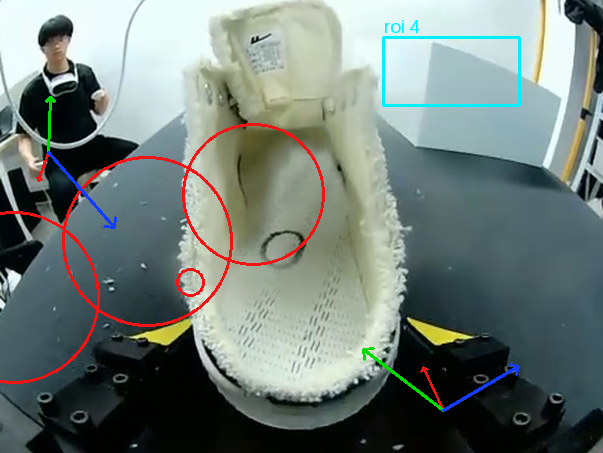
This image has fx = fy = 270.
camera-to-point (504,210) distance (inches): 8.2
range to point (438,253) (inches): 6.3
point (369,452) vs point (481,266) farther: point (481,266)
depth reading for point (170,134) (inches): 13.5
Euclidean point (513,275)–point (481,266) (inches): 1.1
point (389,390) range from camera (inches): 3.5
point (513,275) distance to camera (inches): 5.6
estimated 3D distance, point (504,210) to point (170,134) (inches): 16.7
